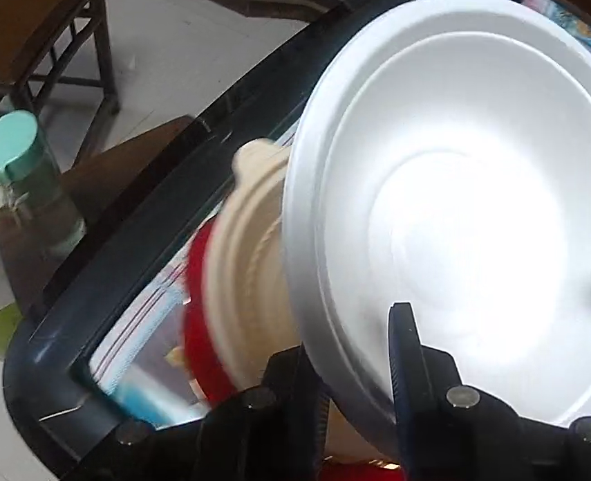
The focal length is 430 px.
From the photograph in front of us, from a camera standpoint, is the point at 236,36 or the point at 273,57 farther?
the point at 236,36

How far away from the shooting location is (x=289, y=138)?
29.0 centimetres

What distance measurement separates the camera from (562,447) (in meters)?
0.062

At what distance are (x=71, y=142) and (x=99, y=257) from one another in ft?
3.427

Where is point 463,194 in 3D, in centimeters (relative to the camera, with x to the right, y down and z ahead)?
(6.3, -1.7, 15.1)

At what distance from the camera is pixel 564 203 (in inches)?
5.89

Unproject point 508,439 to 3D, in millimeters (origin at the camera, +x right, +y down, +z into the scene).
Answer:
(35, 35, 60)

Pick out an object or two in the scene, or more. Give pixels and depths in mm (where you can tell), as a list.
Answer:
- teal-capped bottle [27, 179]: 343 mm
- red plate [201, 346]
- beige dish [246, 261]
- tilted white plate [476, 213]: 151 mm

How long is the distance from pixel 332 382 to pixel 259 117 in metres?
0.237

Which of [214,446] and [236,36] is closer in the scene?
[214,446]

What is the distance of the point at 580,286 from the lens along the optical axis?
5.54 inches

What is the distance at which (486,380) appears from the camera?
0.414 feet

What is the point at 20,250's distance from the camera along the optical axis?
473 millimetres

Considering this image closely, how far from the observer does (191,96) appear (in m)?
1.254

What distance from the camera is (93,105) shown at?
114.6 cm

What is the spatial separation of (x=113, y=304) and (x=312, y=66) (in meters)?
0.242

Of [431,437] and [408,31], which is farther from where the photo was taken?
[408,31]

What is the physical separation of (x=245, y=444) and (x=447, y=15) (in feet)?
0.435
